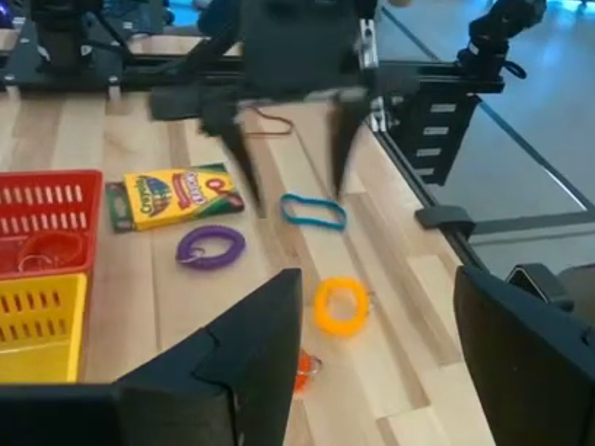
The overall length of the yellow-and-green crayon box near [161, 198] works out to 4.4 in.
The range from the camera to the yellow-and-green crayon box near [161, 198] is 17.0 in.
